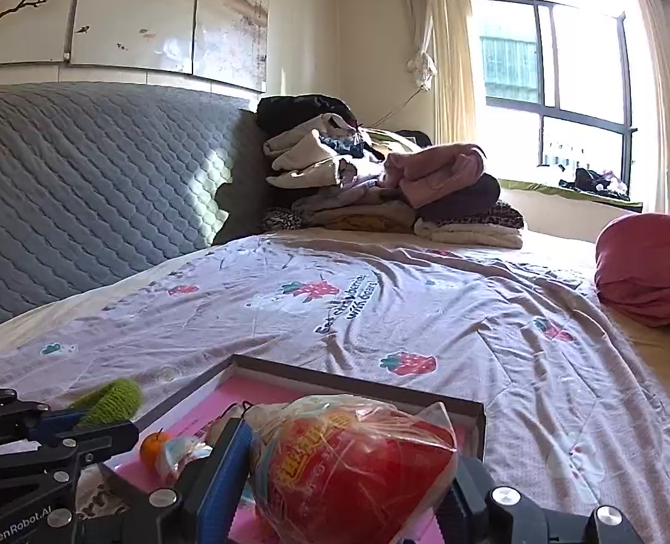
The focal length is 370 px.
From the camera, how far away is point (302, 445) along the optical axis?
0.279 feet

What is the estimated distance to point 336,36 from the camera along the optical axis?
2607 mm

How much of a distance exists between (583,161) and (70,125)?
3643 mm

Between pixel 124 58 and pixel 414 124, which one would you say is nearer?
pixel 124 58

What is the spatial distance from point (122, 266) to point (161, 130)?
45.9 centimetres

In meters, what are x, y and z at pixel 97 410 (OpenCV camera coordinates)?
(-0.131, 0.070, 0.161)

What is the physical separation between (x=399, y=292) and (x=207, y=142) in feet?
3.065

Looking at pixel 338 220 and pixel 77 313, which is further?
pixel 338 220

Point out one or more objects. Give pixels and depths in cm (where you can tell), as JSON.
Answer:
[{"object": "green ring", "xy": [113, 399]}, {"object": "red snack pack", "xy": [358, 486], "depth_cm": 7.4}, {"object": "grey padded headboard", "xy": [38, 192], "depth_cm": 64.8}]

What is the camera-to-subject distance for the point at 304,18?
7.005ft

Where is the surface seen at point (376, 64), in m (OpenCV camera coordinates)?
(0.320, -1.654, 2.579)

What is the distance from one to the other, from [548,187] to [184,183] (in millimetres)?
2500

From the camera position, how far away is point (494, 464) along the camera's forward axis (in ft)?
0.928

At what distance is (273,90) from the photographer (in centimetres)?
197.4

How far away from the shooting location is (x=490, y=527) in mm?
61

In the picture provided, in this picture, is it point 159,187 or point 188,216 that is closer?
point 159,187

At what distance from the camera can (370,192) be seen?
137.6cm

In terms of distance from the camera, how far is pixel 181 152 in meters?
1.101
